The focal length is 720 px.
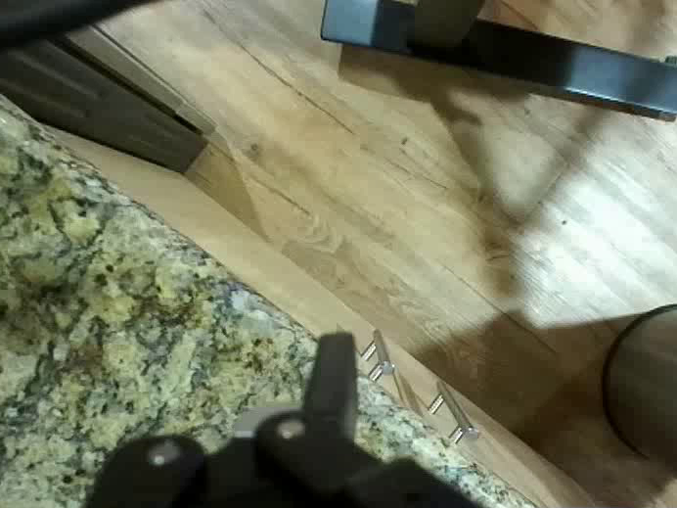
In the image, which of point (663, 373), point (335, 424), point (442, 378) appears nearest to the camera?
point (335, 424)

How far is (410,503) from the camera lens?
8.9 centimetres

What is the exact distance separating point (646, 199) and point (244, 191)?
0.734m

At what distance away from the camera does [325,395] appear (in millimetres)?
132

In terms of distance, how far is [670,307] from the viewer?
1.274 m

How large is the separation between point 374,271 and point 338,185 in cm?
16.9

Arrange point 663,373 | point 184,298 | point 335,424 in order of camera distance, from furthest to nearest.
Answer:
point 663,373
point 184,298
point 335,424

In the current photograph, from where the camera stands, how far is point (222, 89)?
132.2 centimetres

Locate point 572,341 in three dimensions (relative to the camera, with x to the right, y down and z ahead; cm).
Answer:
(43.8, 16.3, 129.8)

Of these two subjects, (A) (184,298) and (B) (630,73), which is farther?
(B) (630,73)

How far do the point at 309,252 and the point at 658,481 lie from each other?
0.792 meters

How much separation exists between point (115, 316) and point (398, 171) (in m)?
0.914

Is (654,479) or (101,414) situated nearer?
(101,414)

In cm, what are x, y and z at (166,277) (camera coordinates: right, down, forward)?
(-10.2, 1.5, 44.4)

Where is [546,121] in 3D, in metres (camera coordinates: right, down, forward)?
(0.378, -0.241, 1.284)

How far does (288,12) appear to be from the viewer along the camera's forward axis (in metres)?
1.312

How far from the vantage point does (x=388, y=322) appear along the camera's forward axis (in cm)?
131.5

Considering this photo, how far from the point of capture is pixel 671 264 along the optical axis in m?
1.277

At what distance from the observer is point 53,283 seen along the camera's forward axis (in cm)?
44.8

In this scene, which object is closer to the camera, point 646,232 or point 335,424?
point 335,424

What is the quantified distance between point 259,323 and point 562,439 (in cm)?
103.0

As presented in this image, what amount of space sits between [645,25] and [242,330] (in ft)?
3.635

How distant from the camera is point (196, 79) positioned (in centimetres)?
132.3
